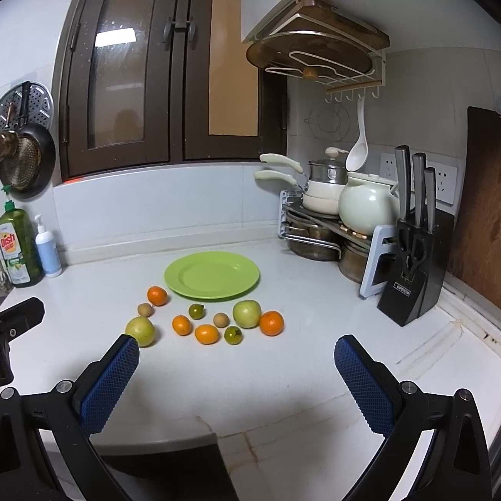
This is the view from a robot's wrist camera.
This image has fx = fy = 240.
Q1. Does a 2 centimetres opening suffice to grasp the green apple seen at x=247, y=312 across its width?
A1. No.

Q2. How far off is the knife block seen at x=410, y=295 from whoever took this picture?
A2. 36.7 centimetres.

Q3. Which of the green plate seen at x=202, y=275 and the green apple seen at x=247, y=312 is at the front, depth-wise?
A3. The green apple.

